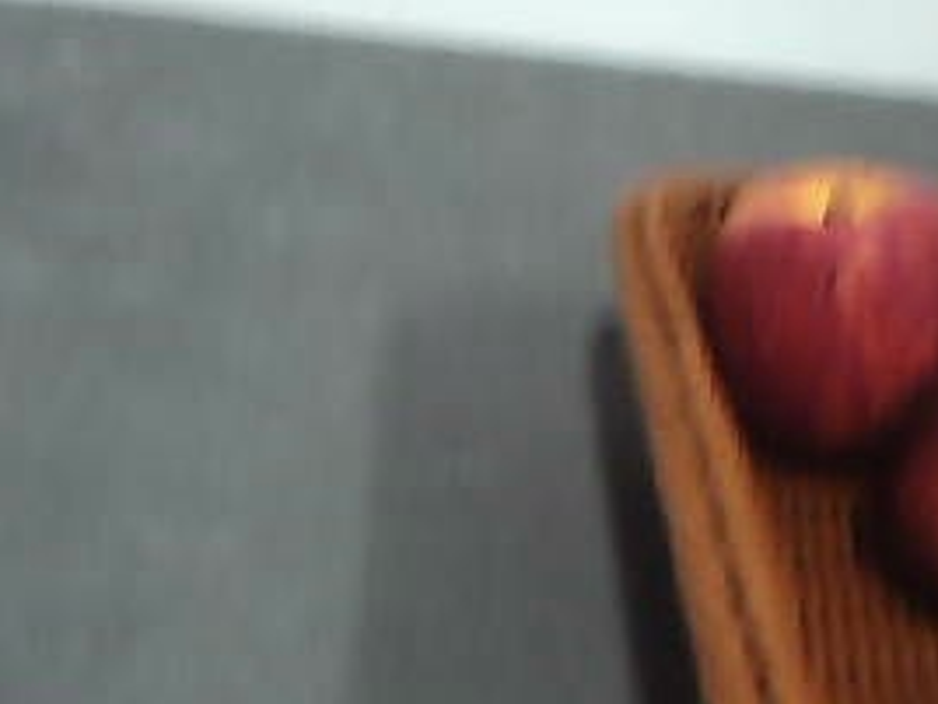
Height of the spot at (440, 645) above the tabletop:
0.0 inches
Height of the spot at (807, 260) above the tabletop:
2.8 inches
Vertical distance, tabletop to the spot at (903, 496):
1.5 inches
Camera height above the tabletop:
8.6 inches
